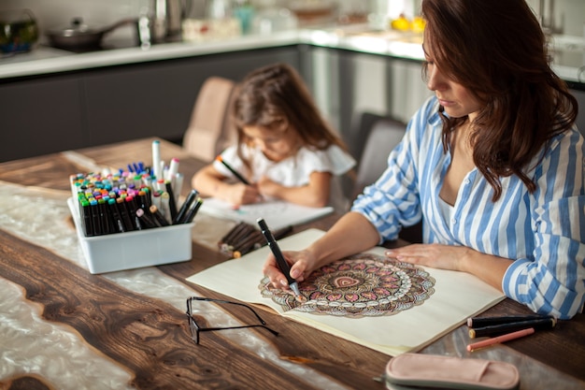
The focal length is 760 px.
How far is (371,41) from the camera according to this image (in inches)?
139

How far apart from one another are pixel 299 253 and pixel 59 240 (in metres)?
0.57

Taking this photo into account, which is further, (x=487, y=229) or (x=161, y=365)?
(x=487, y=229)

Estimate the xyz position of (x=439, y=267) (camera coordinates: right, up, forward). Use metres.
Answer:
(0.29, -0.14, 1.48)

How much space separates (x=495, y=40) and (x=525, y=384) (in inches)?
23.5

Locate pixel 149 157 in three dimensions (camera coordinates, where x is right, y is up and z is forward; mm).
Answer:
(-438, 114, 2320)

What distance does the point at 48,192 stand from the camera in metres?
2.04

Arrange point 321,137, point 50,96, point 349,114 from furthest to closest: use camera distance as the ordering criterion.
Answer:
point 349,114, point 50,96, point 321,137

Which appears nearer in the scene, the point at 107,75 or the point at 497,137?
the point at 497,137

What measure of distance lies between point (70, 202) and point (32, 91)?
1660mm

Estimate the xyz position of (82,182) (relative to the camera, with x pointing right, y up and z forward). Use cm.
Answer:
(-44, 3, 161)

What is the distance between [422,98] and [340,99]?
0.60m

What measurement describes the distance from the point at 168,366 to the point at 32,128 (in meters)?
2.34

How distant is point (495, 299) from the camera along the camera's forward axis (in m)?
1.35

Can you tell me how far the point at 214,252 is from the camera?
1.62 m

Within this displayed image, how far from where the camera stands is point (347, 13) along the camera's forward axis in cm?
395

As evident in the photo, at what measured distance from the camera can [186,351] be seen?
1.21 metres

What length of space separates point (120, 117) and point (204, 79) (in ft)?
1.51

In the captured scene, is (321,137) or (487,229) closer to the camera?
(487,229)

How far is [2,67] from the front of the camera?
313 centimetres

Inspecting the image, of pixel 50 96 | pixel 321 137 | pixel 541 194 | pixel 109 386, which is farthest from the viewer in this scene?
pixel 50 96

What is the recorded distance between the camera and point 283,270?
145 centimetres

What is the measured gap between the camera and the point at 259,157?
2273 millimetres
